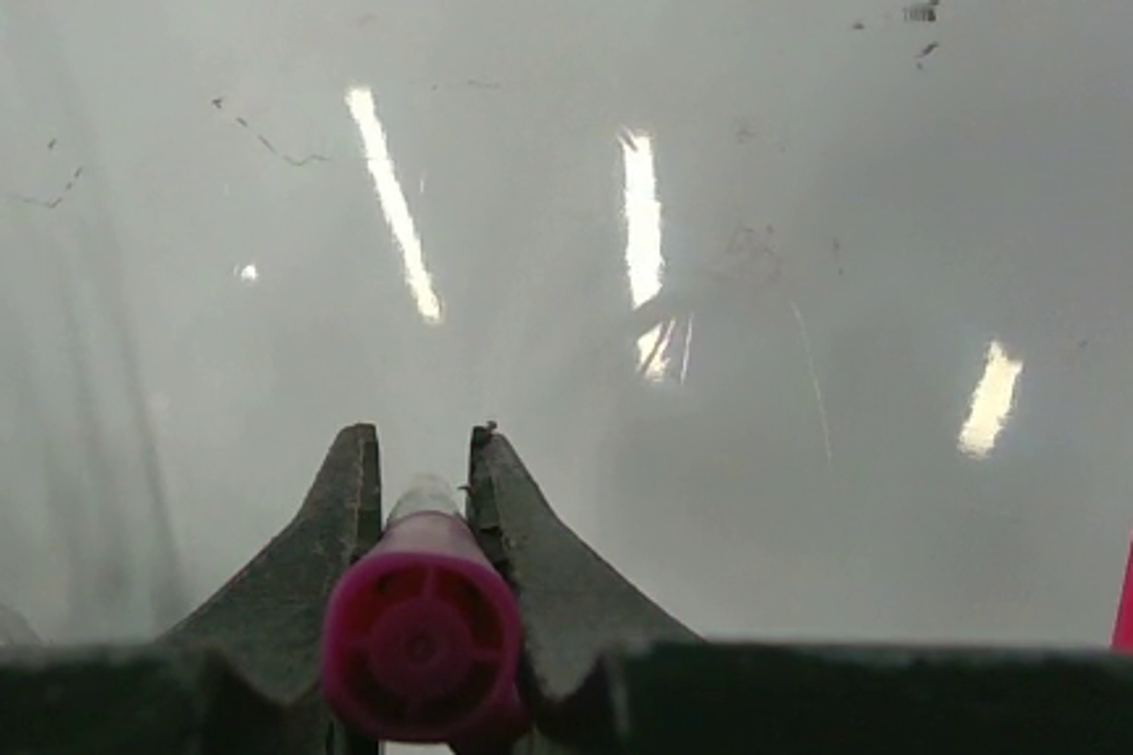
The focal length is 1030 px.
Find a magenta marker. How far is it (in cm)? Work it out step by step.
Pixel: (424, 616)
Opposite edges: (327, 623), (516, 613)
Apparent span = sqrt((516 - 327)**2 + (623 - 613)**2) = 189 px
Actual span ~ 1.4 cm
Depth = focal length * actual span / apparent span = 1030 * 1.4 / 189 = 7.6 cm
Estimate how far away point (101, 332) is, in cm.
33.1
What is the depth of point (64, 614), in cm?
39.6
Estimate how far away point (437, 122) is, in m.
0.26
